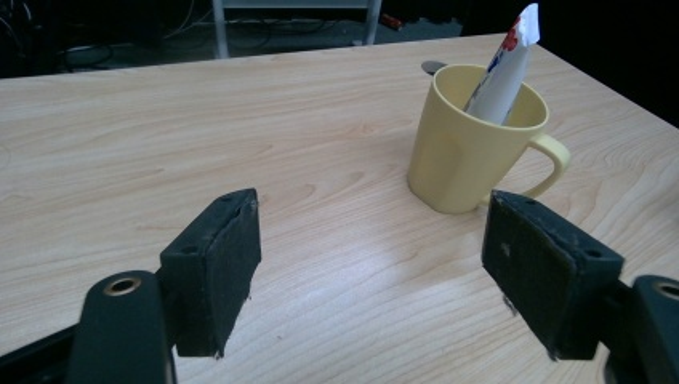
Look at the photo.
Operator: Mirror this picture across its horizontal midline: is the packet at pixel 490,100 now right or left of centre?
Robot: right
Operator: Suppose you trimmed away the left half of the picture. Would most of the packet at pixel 490,100 remain?
Robot: yes
Operator: If this photo were printed and then turned round through a full circle, which side would the cup at pixel 468,151 be on, left or right?
Robot: right
